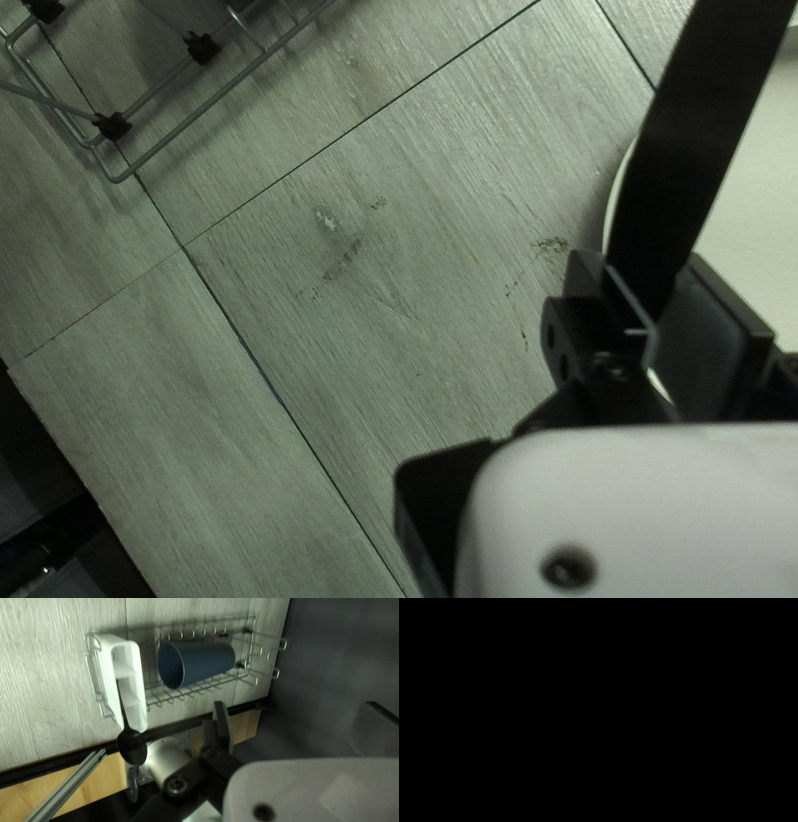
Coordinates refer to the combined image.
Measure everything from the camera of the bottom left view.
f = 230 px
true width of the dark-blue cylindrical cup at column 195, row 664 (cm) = 7.6
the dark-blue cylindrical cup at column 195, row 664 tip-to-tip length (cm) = 16.1
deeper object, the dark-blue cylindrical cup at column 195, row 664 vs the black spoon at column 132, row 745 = dark-blue cylindrical cup
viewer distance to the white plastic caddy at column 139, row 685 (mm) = 353
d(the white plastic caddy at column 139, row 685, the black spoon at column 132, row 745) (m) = 0.096
